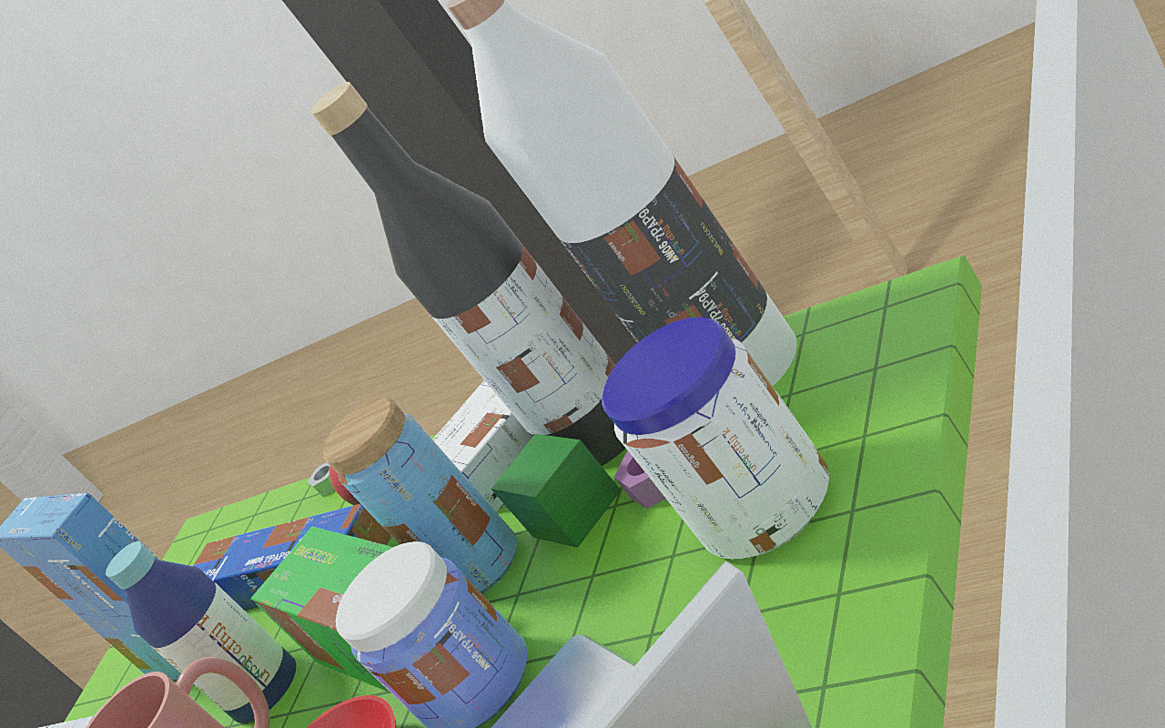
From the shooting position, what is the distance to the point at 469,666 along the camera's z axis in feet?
2.73

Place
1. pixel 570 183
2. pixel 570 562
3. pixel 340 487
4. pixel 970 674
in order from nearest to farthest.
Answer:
pixel 570 183 → pixel 570 562 → pixel 340 487 → pixel 970 674

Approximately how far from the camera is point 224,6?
11.467 feet

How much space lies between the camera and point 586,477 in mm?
935

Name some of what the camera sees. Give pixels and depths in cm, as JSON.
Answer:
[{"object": "bottle", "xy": [480, 285], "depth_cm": 91.5}]

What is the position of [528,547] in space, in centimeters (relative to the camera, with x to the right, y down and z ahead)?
(-3.6, 12.2, 96.7)

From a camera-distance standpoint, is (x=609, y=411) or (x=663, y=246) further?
(x=663, y=246)

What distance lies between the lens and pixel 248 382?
4.23 m

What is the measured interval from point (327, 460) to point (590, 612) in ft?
0.62

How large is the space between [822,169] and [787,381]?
1.64 m

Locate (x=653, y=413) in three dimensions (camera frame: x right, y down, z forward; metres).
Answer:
(0.038, 0.026, 0.767)

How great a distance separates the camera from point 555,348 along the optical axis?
948 millimetres

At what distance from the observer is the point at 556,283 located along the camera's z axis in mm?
2503

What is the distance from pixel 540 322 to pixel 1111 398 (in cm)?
47.2

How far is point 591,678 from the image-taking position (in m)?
0.81

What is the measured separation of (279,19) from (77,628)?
1590 millimetres

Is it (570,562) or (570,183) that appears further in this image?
(570,562)

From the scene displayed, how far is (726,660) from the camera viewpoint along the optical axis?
523 mm
